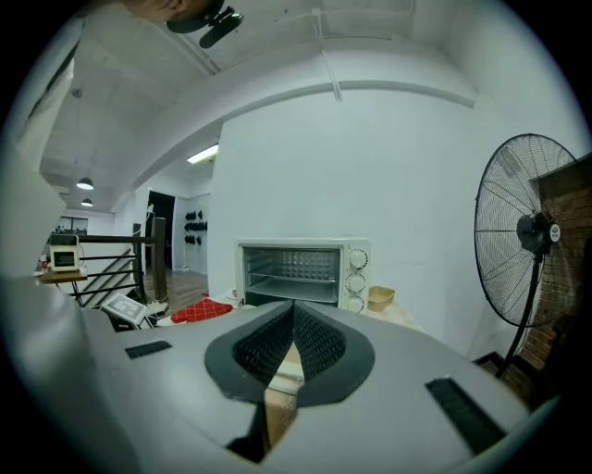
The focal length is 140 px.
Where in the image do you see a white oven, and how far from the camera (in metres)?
[301, 273], 0.604 metres

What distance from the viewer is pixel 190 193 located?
11.411ft

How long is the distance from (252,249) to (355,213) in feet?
1.713

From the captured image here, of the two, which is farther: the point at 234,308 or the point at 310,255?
the point at 310,255

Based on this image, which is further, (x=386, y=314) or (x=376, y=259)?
(x=376, y=259)

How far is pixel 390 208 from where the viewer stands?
628mm

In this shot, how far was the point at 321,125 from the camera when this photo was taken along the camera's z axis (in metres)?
0.738

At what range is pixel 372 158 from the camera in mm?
655

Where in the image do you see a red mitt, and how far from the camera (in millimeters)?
(202, 311), 372 millimeters

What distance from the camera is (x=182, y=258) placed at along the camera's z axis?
3.532 metres

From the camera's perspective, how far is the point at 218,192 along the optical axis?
93.9cm

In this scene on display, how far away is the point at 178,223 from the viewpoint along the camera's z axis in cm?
341.8

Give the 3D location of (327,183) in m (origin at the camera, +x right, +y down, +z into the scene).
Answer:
(0.168, -0.262, 0.719)

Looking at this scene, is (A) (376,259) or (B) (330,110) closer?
(A) (376,259)

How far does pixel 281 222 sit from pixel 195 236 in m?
3.833

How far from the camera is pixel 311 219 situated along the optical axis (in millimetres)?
738

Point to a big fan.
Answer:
(537, 242)

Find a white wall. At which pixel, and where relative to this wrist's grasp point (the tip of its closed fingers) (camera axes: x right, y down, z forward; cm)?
(370, 167), offset (40.3, -40.3, 55.1)

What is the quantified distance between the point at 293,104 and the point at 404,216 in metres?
1.042

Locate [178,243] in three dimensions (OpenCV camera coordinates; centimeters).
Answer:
(-353.1, 34.7, 341.8)

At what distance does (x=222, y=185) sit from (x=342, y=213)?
0.855 meters
